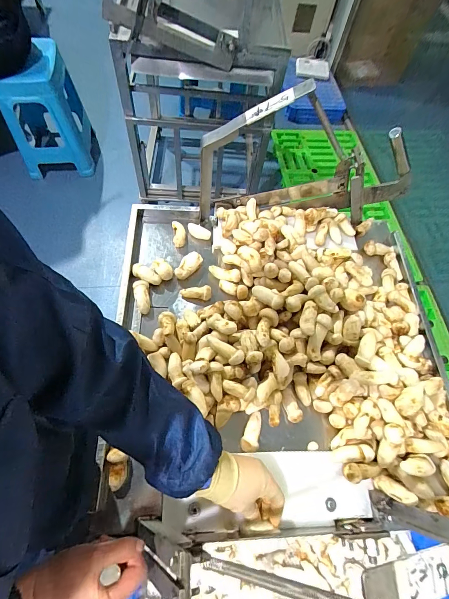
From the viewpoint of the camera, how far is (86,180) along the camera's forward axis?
5.577ft

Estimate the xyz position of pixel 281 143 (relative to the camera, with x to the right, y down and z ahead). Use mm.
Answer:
(312, -859, 1701)

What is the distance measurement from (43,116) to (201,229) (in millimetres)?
1639

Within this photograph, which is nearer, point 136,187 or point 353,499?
point 353,499

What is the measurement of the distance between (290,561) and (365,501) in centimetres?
28.0

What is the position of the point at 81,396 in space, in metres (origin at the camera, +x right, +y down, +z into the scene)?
(-0.130, 0.088, 0.279)

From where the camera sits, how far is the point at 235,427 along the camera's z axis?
1.676 feet

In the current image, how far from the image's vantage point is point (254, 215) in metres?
0.65

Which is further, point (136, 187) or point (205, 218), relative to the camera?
point (136, 187)

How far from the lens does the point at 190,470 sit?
1.152 feet

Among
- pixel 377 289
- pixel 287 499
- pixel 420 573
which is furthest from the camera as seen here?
pixel 377 289

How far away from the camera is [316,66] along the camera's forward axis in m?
1.72

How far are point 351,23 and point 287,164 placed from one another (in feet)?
2.72

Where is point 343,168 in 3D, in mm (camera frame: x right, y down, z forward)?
(234, -259, 610)

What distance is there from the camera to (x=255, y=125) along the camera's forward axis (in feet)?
3.77

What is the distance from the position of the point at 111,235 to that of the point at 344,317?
1316 millimetres

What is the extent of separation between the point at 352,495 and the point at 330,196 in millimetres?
550

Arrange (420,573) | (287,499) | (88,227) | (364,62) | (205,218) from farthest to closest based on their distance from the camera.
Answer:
(364,62)
(88,227)
(205,218)
(287,499)
(420,573)

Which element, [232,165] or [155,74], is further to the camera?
[232,165]

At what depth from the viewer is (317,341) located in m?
0.52

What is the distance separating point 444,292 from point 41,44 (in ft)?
7.51

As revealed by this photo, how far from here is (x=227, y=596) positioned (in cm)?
56.8

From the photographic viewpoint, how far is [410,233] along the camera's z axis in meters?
1.61
